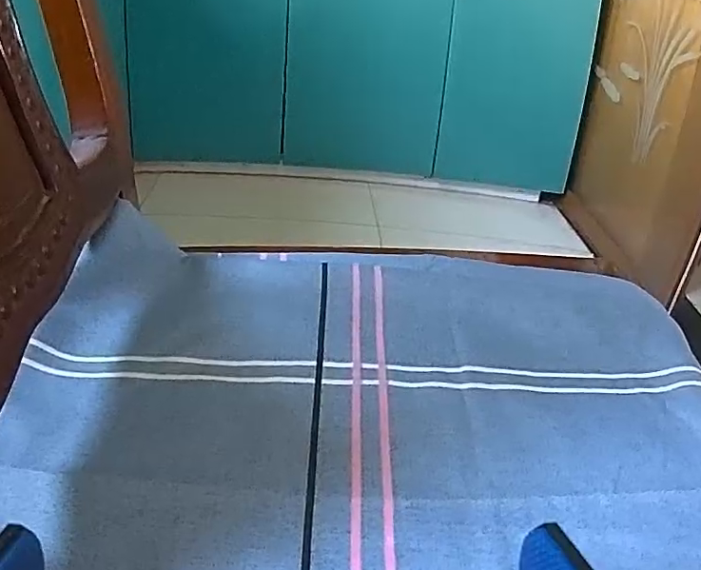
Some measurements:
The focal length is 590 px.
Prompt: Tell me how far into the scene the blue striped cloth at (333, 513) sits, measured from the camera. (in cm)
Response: It's 23.9 centimetres away.

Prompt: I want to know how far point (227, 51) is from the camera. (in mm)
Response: It's roughly 1403 millimetres from the lens.

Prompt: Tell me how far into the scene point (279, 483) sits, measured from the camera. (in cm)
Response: The camera is 25.0 centimetres from point (279, 483).

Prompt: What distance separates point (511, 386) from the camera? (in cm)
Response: Looks like 31.7 centimetres.

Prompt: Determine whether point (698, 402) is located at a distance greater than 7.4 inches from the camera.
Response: yep

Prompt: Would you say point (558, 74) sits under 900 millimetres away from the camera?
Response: nope

